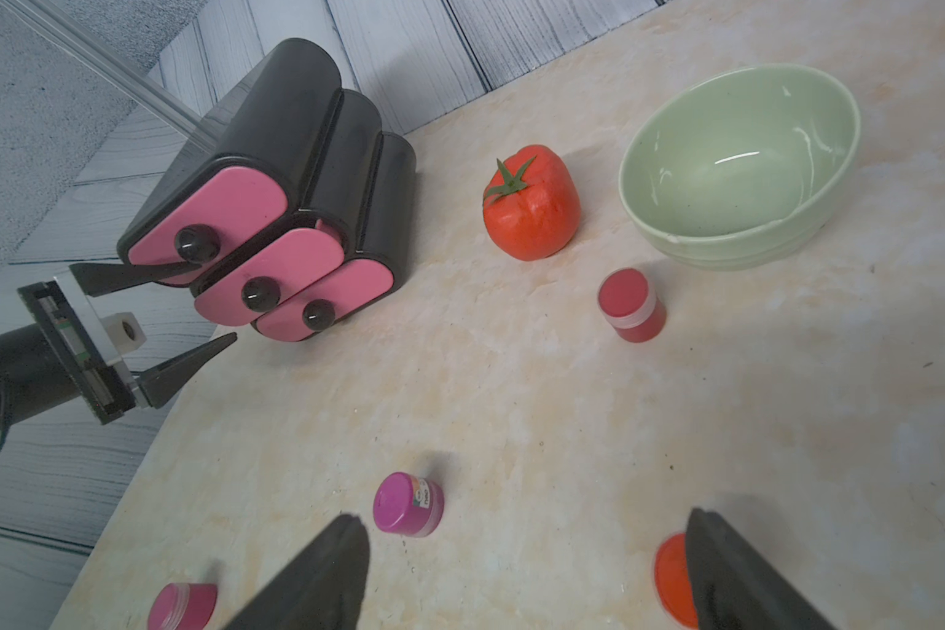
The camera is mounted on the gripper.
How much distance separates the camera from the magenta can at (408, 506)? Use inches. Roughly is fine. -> The camera is 10 inches from the magenta can at (408, 506).
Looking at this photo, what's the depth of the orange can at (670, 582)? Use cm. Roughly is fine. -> The depth is 16 centimeters.
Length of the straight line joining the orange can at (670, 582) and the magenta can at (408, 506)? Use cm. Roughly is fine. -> The distance is about 16 centimeters.
